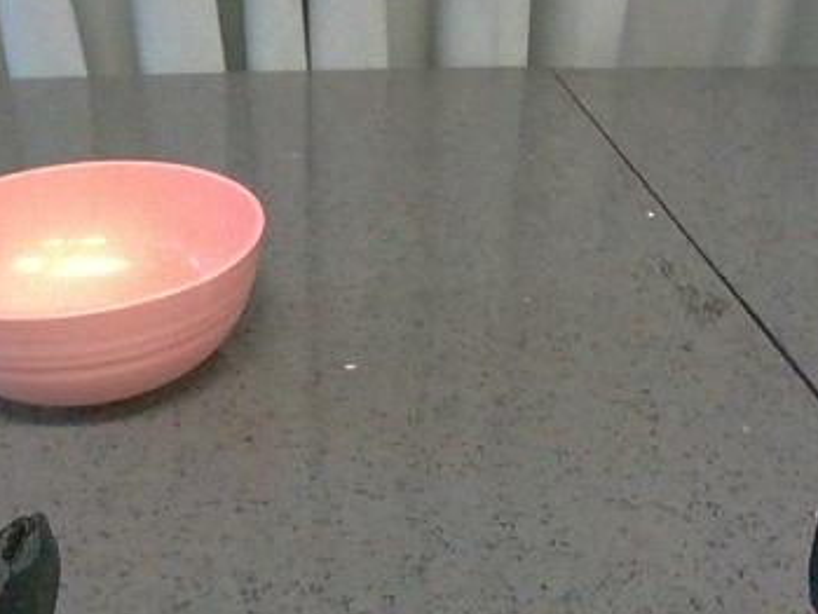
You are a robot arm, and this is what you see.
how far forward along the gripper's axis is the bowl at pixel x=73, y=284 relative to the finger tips 27.8 cm
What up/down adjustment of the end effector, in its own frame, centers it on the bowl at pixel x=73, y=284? Down 11.5 cm
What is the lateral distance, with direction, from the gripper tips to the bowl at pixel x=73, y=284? Left 11.9 cm
